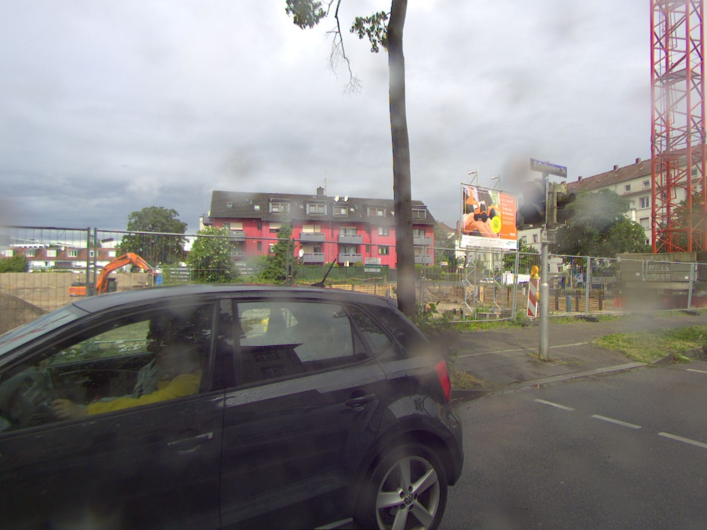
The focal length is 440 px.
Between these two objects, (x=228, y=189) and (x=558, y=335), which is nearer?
(x=558, y=335)

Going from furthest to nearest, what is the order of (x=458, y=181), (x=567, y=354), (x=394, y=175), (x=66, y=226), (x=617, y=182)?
(x=617, y=182), (x=458, y=181), (x=567, y=354), (x=66, y=226), (x=394, y=175)

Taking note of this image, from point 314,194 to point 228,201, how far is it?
527 inches

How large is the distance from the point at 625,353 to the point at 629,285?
22.2m

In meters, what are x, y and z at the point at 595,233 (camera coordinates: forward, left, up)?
(42.80, -23.52, 2.93)

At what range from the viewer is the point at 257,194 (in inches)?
2587

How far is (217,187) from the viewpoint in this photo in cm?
6517

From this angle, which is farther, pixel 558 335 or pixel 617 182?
pixel 617 182

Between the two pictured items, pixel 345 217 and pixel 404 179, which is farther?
pixel 345 217

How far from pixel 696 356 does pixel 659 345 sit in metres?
0.65

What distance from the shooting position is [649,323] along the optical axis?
12454mm

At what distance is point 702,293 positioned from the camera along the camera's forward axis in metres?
23.8

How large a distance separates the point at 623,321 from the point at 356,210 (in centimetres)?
5556

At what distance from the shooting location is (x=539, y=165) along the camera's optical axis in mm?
7683

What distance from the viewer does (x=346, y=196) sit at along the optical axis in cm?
7054

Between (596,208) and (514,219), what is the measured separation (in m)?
40.4

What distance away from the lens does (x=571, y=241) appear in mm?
46809

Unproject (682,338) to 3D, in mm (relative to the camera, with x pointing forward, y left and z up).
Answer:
(9390, -6974, -1499)

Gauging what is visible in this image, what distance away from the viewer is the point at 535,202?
7.71m

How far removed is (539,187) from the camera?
7621 mm

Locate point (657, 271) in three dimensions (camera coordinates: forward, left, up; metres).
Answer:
(25.32, -17.40, -0.38)

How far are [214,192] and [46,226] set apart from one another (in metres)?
60.2

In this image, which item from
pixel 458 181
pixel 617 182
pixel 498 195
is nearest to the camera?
pixel 458 181
